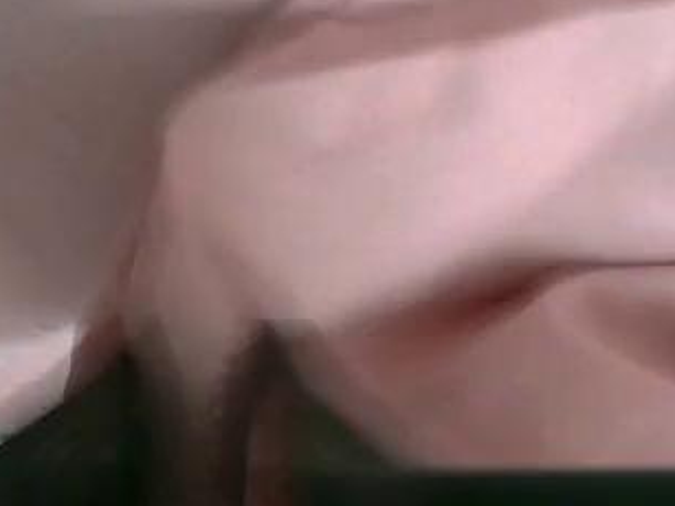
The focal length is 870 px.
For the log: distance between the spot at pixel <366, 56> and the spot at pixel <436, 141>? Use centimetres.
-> 2.1 centimetres.
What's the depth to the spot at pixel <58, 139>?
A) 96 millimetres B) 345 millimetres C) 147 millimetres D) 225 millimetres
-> C
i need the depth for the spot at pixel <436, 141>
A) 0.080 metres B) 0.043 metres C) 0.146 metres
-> C
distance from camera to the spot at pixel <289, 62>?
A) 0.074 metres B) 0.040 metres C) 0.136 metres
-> C
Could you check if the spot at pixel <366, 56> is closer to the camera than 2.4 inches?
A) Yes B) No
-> B
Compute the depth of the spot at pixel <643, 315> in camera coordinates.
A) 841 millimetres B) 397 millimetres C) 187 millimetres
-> C
